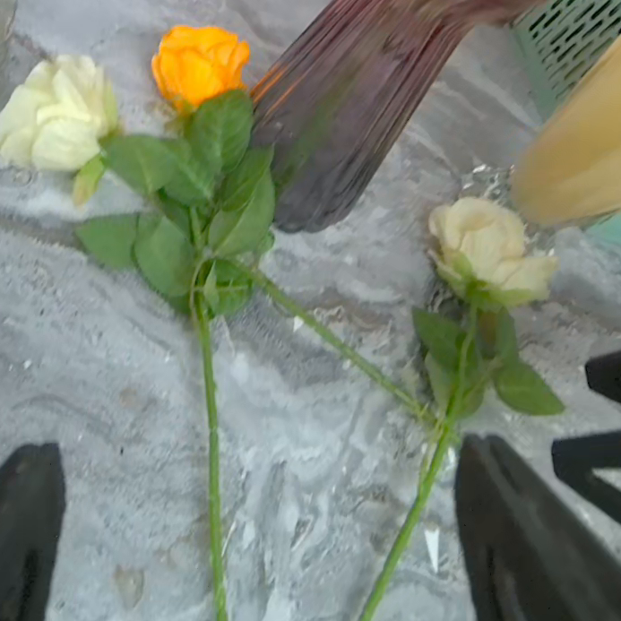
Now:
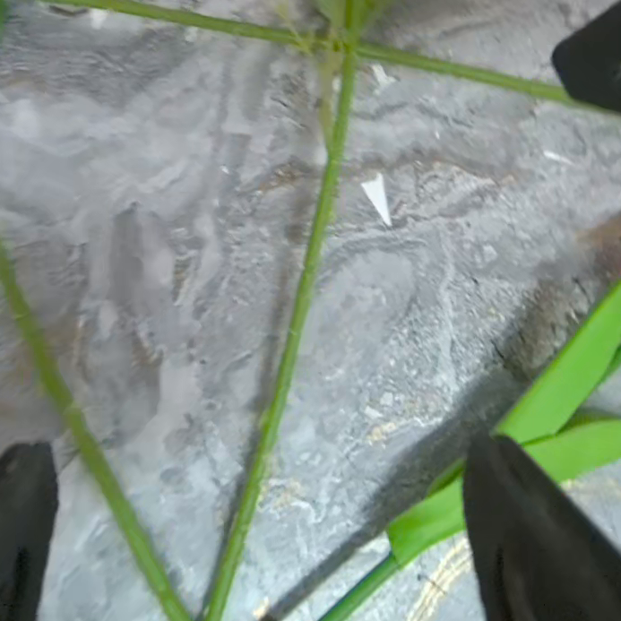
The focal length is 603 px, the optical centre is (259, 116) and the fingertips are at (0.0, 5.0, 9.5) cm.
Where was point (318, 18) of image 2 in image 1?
[426, 396]
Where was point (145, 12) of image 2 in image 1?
[325, 336]
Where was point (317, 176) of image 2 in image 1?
[402, 508]
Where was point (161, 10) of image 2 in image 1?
[335, 339]
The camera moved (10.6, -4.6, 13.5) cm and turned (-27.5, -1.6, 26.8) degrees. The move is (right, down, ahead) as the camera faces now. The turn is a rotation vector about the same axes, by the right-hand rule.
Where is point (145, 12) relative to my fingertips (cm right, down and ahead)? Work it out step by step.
Match in image 1: (325, 336)
Lens distortion: small
With the camera's turn undone = (325, 336) rotated by (27.5, 1.6, -26.8) degrees = (362, -8)
Disparity in x = 362 − 145 = 217 px
Pixels from centre = 362 − 259 = 103 px
Depth = (focal length × move right − pixels from centre × move ahead) / disparity = (603 × 10.6 − 103 × 13.5) / 217 = (6391.8 − 1390.5) / 217 = 5001.3 / 217 = 23.0 cm
Right of the camera ≈ -4.3 cm
Down from the camera ≈ -3.7 cm
From the fingertips = (right, down, depth) − fingertips = (-4.3, -3.7, 23.0) − (0.0, 5.0, 9.5) = (-4.3, -8.7, 13.5) cm
Is that point where the fingertips would close? no
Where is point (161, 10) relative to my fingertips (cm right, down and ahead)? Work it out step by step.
Match in image 1: (335, 339)
Lens distortion: small
With the camera's turn undone = (335, 339) rotated by (27.5, 1.6, -26.8) degrees = (372, -9)
Disparity in x = 372 − 161 = 211 px
Pixels from centre = 372 − 259 = 113 px
Depth = (focal length × move right − pixels from centre × move ahead) / disparity = (603 × 10.6 − 113 × 13.5) / 211 = (6391.8 − 1525.5) / 211 = 4866.3 / 211 = 23.1 cm
Right of the camera ≈ -3.7 cm
Down from the camera ≈ -3.8 cm
From the fingertips = (right, down, depth) − fingertips = (-3.7, -3.8, 23.1) − (0.0, 5.0, 9.5) = (-3.7, -8.8, 13.6) cm
Is that point where the fingertips would close? no
